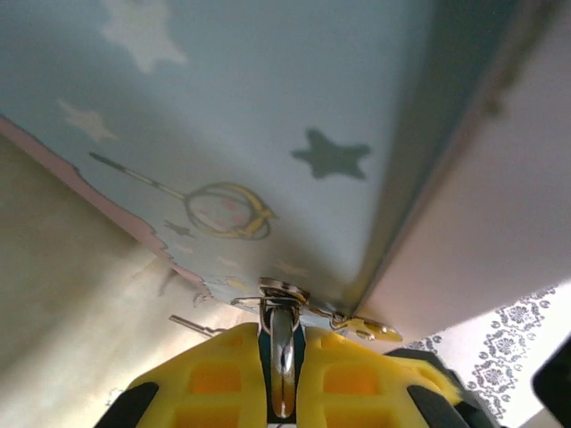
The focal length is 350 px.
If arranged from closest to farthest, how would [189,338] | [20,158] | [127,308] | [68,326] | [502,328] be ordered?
[20,158] → [68,326] → [127,308] → [189,338] → [502,328]

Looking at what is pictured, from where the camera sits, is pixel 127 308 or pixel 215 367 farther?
pixel 127 308

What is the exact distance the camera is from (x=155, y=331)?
0.132 m

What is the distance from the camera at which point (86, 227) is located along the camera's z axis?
0.280ft

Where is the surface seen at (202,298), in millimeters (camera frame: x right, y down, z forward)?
(-37, 38, 165)

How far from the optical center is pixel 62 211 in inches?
3.04

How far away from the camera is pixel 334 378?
0.068 metres

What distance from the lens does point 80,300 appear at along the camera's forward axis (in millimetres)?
91

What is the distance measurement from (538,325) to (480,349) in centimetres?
10.0

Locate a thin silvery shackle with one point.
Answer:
(283, 361)

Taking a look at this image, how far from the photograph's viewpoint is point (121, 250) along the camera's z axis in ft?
0.330

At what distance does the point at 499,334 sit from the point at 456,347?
7.3 cm

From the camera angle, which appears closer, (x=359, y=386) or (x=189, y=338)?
(x=359, y=386)

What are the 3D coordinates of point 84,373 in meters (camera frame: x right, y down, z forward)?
(-0.056, 0.045, 0.100)

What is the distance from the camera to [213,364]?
2.80 inches

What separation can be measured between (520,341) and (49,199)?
71.4 cm

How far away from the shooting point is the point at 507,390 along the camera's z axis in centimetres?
57.3
